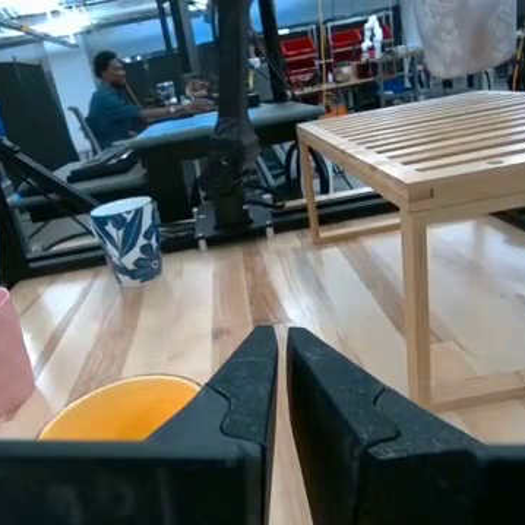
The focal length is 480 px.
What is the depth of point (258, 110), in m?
1.254
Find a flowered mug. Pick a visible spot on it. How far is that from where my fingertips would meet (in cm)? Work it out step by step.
Where the fingertips would meet: at (281, 347), depth ≈ 10.9 cm
Flowered mug: at (125, 220), depth ≈ 62.3 cm
Forward = object depth - fingertip depth = 62.3 - 10.9 = 51.4 cm
Right of the fingertips ≈ -15.4 cm
Down from the fingertips ≈ -7.8 cm
Total distance = √(forward² + right² + down²) = √(51.4² + (-15.4)² + (-7.8)²) = 54.2 cm
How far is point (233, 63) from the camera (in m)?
0.667
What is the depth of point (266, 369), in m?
0.082
